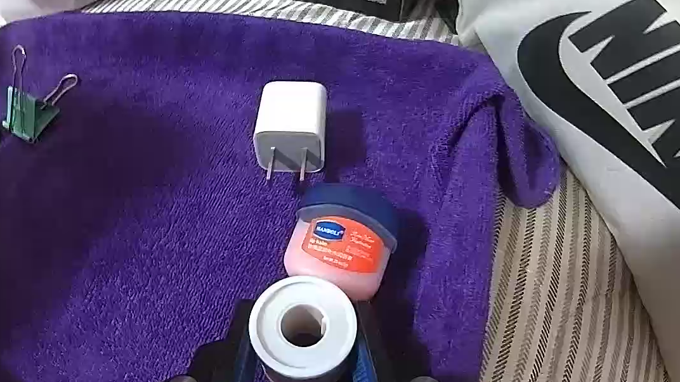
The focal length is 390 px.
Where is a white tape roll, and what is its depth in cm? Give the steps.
Pixel: (304, 324)
Endpoints: (251, 313), (349, 353)
Size in the image = √((349 − 251)² + (353 − 313)²) = 106 px
Actual size ≈ 2.7 cm
Depth = focal length × actual size / size in the image = 390 × 2.7 / 106 = 9.9 cm
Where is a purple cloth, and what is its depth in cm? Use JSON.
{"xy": [103, 249], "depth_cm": 14.7}
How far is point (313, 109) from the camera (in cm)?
14.5
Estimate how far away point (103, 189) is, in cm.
16.2
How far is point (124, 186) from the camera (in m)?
0.163
